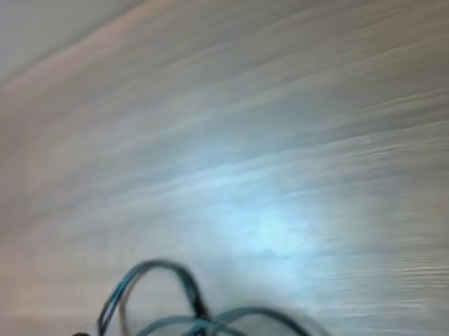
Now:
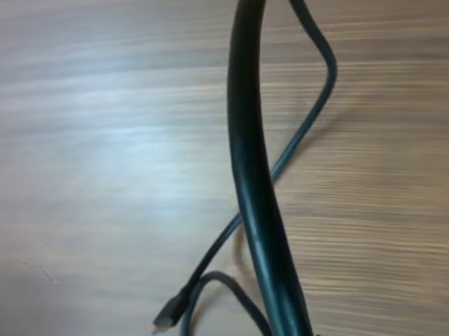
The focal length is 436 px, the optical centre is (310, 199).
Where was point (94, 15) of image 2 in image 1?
[191, 133]
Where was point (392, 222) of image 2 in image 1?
[394, 253]
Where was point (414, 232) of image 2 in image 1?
[412, 258]
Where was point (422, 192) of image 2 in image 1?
[414, 226]
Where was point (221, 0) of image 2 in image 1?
[266, 110]
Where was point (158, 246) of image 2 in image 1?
[237, 288]
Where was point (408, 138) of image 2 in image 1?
[398, 187]
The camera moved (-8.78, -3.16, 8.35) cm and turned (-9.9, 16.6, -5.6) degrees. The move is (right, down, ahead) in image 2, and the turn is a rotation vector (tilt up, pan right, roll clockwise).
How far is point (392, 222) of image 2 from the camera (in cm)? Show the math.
In image 1: (394, 253)
Lens distortion: small
Corrected for the turn = (394, 253) rotated by (9.9, -16.6, 5.6) degrees = (264, 178)
Shift in x = 264 - 392 = -128 px
Pixels from centre = 264 - 310 = -46 px
Depth = (focal length * move right - pixels from centre * move ahead) / shift = (436 * (-8.78) - (-46) * 8.35) / (-128) = (-3828.08 - (-384.1)) / (-128) = -3443.98 / (-128) = 26.9 cm
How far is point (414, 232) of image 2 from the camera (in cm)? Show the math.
In image 1: (412, 258)
Lens distortion: small
Corrected for the turn = (412, 258) rotated by (9.9, -16.6, 5.6) degrees = (281, 185)
Shift in x = 281 - 414 = -133 px
Pixels from centre = 281 - 310 = -29 px
Depth = (focal length * move right - pixels from centre * move ahead) / shift = (436 * (-8.78) - (-29) * 8.35) / (-133) = (-3828.08 - (-242.15)) / (-133) = -3585.93 / (-133) = 27.0 cm
